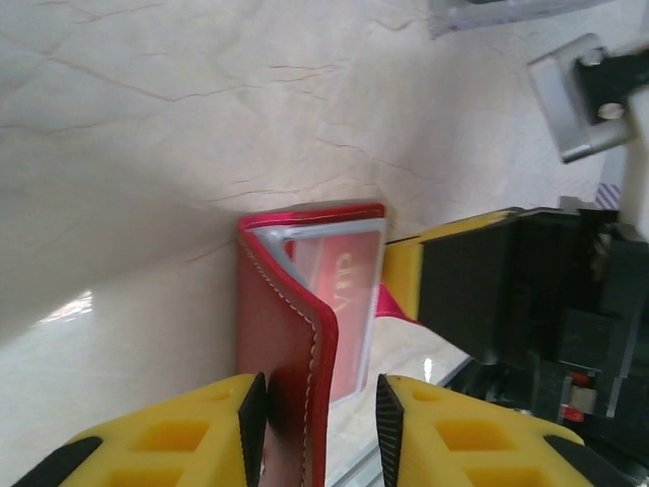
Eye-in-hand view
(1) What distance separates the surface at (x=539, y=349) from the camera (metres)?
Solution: 0.149
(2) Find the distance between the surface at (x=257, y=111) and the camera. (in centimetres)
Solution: 13.3
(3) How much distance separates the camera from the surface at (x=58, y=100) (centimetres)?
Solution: 9.4
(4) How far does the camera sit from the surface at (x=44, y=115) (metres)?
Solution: 0.093
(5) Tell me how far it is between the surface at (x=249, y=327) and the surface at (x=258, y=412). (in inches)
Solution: 1.9
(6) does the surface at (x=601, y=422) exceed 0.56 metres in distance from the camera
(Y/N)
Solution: N
